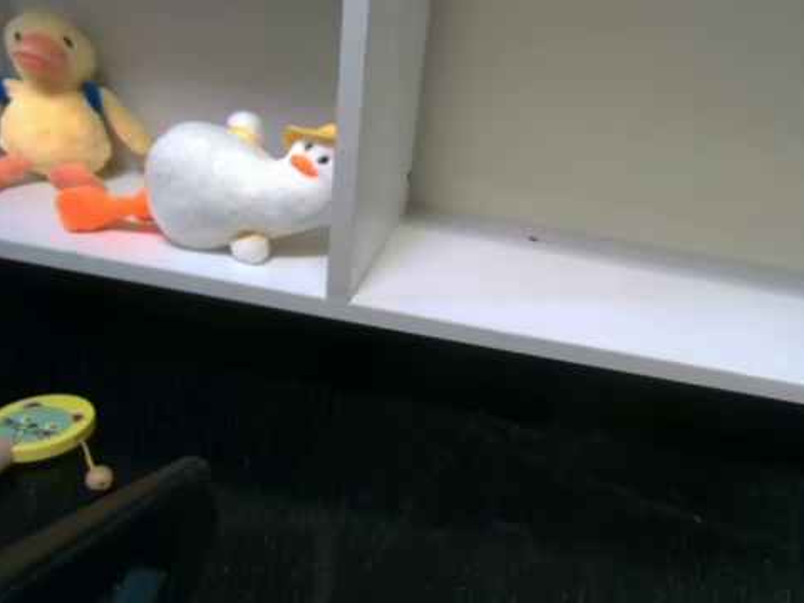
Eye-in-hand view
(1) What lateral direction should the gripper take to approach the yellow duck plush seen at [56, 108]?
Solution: Left
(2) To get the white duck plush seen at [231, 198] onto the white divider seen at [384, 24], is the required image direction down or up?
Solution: Up
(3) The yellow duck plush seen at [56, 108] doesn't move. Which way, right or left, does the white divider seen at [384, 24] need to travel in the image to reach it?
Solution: Left
